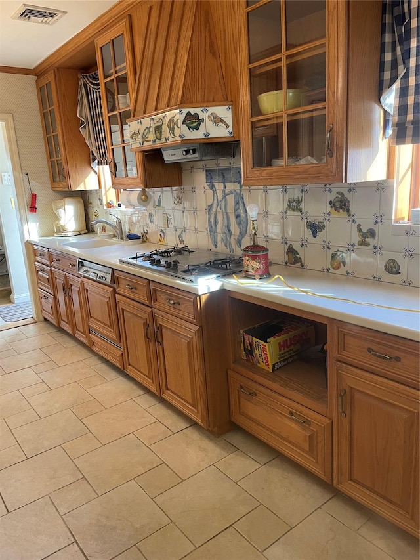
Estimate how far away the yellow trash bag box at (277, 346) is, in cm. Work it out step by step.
Opposite edges: (240, 344), (314, 344)
True size ≈ 37.3 cm
Size in pixels = 314 - 240 = 74 px
Focal length ≈ 420 px
Distance from the camera = focal length * true size / size in pixels = 420 * 37.3 / 74 = 211.7 cm
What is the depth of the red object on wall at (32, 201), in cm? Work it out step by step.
Opposite edges: (32, 192), (32, 213)
True size ≈ 20.1 cm
Size in pixels = 213 - 192 = 21 px
Distance from the camera = focal length * true size / size in pixels = 420 * 20.1 / 21 = 402.0 cm
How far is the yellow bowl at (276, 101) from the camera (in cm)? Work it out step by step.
Opposite edges: (258, 105), (303, 95)
True size ≈ 20.2 cm
Size in pixels = sqrt((303 - 258)^2 + (105 - 95)^2) = 46 px
Distance from the camera = focal length * true size / size in pixels = 420 * 20.2 / 46 = 184.4 cm
